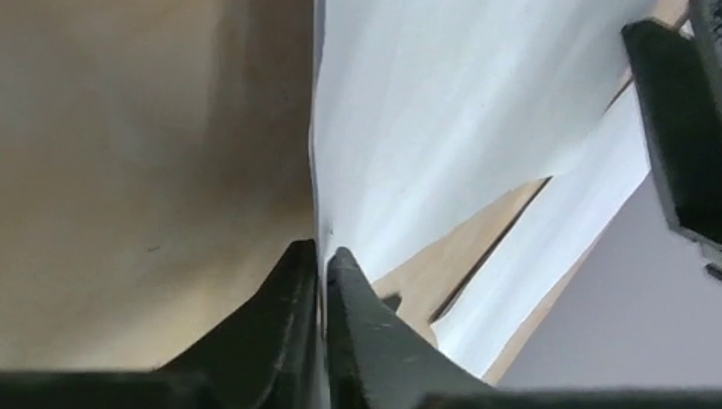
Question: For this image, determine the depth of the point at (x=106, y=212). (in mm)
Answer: approx. 107 millimeters

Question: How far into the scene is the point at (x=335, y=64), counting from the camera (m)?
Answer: approx. 0.131 meters

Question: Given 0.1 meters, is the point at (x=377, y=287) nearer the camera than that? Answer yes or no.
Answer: no

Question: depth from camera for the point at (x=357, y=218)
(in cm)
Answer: approx. 18.0 centimeters

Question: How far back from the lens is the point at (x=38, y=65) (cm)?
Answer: approx. 8.1 centimeters

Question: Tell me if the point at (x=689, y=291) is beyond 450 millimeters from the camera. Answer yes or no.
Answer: yes

